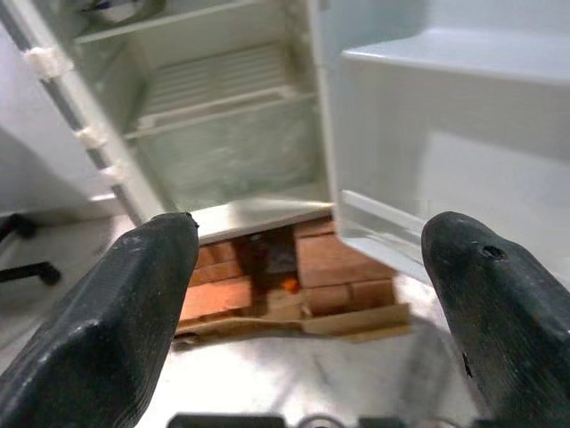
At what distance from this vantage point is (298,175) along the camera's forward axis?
33.20 inches

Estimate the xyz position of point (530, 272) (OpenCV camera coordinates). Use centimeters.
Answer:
(4.6, 1.1, 6.7)

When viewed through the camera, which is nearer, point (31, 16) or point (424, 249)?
point (424, 249)

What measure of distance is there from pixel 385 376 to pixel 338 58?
2.104ft

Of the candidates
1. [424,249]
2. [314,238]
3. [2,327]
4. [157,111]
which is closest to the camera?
[424,249]

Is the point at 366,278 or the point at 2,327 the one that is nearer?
the point at 366,278

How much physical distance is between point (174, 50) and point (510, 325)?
37.06 inches

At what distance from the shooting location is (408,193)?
1.865 feet

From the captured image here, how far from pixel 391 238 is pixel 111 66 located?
0.602 meters

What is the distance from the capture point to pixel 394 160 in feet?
1.721

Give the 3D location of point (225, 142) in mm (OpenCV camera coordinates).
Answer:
(-128, -153, 755)

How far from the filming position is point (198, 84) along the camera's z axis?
2.485 feet

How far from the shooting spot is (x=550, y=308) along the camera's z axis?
0.196 ft

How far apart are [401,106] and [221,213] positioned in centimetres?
49.8

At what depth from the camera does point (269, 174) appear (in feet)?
2.728

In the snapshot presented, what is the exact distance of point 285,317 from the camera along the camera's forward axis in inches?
34.57

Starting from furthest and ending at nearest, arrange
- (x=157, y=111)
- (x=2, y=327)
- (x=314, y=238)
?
1. (x=2, y=327)
2. (x=314, y=238)
3. (x=157, y=111)

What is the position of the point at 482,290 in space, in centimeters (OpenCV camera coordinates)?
(4.0, 1.5, 7.4)

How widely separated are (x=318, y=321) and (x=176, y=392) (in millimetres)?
350

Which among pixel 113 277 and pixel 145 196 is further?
pixel 145 196

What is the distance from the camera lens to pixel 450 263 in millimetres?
87

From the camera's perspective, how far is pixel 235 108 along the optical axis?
27.18 inches

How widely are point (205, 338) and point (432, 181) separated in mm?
632
